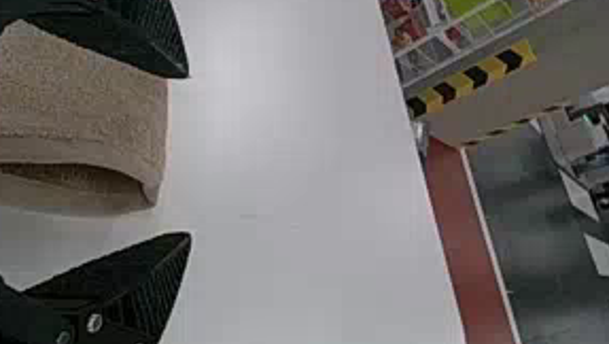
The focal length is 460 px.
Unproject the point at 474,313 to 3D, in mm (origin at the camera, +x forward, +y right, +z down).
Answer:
(2570, 971, 808)

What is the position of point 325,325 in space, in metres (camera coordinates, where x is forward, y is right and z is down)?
(0.376, 0.018, 0.123)

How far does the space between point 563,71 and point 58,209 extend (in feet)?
8.92

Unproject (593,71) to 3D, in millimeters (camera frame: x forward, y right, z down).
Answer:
(2420, 1637, -572)

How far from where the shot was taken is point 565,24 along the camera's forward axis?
6.683 feet

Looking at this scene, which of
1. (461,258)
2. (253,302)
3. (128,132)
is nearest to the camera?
(128,132)

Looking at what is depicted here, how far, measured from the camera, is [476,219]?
3148 mm

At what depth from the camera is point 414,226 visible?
21.65 inches

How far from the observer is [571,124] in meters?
6.41

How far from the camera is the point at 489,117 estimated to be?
2.82 meters

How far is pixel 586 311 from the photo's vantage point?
14.790 ft

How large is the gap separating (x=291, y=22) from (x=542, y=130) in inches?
273.89

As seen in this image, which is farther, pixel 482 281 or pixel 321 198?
pixel 482 281

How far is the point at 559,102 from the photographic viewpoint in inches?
107.54

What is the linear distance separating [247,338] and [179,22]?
247 millimetres

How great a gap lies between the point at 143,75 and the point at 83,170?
0.277 ft

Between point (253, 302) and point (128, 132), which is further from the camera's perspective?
point (253, 302)

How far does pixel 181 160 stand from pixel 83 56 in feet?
0.29

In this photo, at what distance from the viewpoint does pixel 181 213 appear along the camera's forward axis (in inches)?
12.42

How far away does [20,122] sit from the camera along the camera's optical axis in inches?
9.56

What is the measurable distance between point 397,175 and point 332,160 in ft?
0.42

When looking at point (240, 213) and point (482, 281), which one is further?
point (482, 281)

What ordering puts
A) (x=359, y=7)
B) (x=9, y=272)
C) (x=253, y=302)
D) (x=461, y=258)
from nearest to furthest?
(x=9, y=272) < (x=253, y=302) < (x=359, y=7) < (x=461, y=258)
